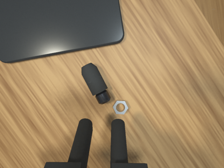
Operator: Guess how far the phone near column 56, row 27 is from the lens.
1. 2.3 cm
2. 9.5 cm
3. 19.3 cm
4. 4.7 cm
Robot: 3
Operator: Guess how far the plug near column 95, row 83 is from the lens.
1. 6.4 cm
2. 18.5 cm
3. 10.9 cm
4. 31.5 cm
Robot: 2
Operator: Guess how far the nut near column 122, row 111 is from the lens.
1. 9.8 cm
2. 20.1 cm
3. 4.7 cm
4. 41.3 cm
Robot: 2
Operator: Guess how far the spot at pixel column 134, row 142 is from the lens.
1. 36.5 cm
2. 21.0 cm
Robot: 2
